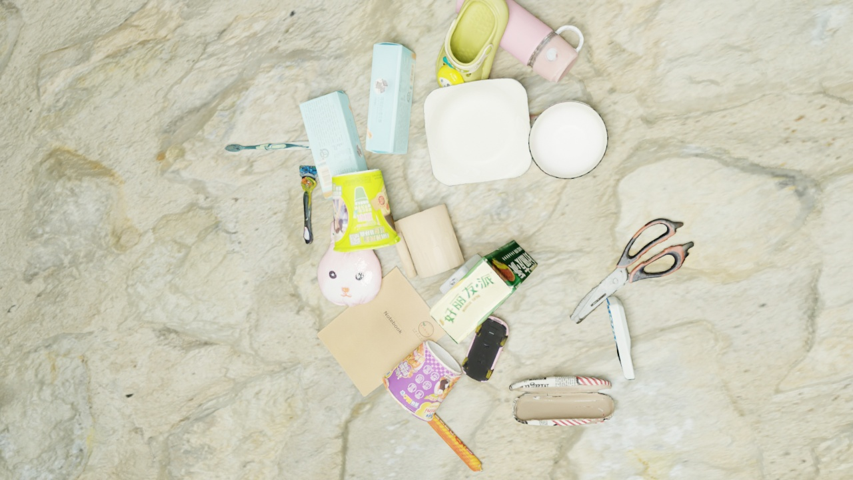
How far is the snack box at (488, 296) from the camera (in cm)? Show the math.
Edges: (442, 329), (525, 250)
True size ≈ 17.0 cm
Apparent size = sqrt((525 - 442)^2 + (329 - 250)^2) = 115 px
Focal length ≈ 610 px
Distance = focal length * true size / apparent size = 610 * 17.0 / 115 = 90.2 cm
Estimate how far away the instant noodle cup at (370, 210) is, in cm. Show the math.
Edges: (367, 170), (367, 249)
True size ≈ 12.8 cm
Apparent size = 249 - 170 = 79 px
Distance = focal length * true size / apparent size = 610 * 12.8 / 79 = 98.8 cm
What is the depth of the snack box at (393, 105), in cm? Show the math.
Edges: (395, 43), (386, 153)
True size ≈ 18.3 cm
Apparent size = sqrt((395 - 386)^2 + (153 - 43)^2) = 110 px
Distance = focal length * true size / apparent size = 610 * 18.3 / 110 = 101.5 cm
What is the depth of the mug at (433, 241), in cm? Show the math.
Edges: (416, 213), (437, 274)
True size ≈ 10.9 cm
Apparent size = sqrt((437 - 416)^2 + (274 - 213)^2) = 65 px
Distance = focal length * true size / apparent size = 610 * 10.9 / 65 = 102.3 cm
